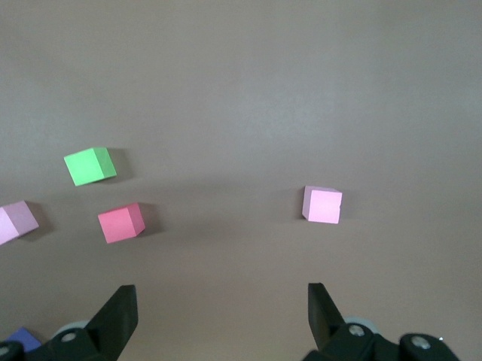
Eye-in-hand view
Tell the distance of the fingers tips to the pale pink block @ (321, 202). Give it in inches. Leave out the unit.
16.8

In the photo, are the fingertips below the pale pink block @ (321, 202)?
yes

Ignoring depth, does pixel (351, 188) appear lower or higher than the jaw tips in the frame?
higher

